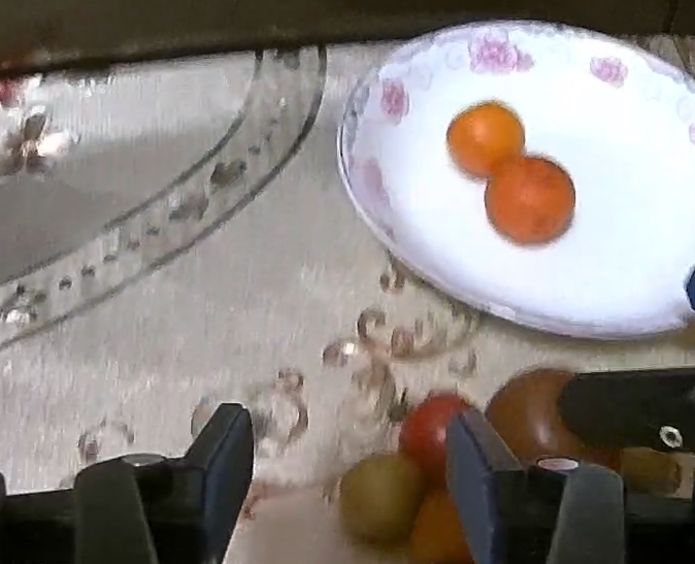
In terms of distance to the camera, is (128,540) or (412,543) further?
(412,543)

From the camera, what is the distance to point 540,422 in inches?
7.75

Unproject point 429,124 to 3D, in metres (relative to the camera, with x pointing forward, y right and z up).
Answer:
(0.328, 0.036, 0.068)

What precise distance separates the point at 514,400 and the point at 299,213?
137mm

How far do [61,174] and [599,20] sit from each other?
289 mm

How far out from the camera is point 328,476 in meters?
0.235

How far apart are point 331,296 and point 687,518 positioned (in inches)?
7.84

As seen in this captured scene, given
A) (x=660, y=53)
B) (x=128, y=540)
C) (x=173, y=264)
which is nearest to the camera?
(x=128, y=540)

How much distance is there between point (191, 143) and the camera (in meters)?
0.330

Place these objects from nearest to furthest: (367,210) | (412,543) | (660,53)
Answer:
(412,543) < (367,210) < (660,53)

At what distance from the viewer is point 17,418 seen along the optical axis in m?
0.239

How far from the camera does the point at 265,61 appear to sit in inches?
14.20

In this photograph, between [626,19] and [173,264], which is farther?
[626,19]

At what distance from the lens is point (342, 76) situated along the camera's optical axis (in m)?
0.357

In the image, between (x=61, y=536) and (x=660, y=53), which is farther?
(x=660, y=53)

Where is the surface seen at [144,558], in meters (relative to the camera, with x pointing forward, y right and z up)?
(0.078, -0.022, -0.030)

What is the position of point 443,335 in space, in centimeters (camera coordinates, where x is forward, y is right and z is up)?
(27.3, 3.4, -1.9)

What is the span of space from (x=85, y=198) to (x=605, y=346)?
0.216 m

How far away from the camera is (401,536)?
0.213 m

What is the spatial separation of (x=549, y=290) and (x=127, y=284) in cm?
15.6

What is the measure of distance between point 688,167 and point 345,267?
159 mm

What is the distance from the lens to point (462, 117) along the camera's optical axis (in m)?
0.306

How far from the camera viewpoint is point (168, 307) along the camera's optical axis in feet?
0.900
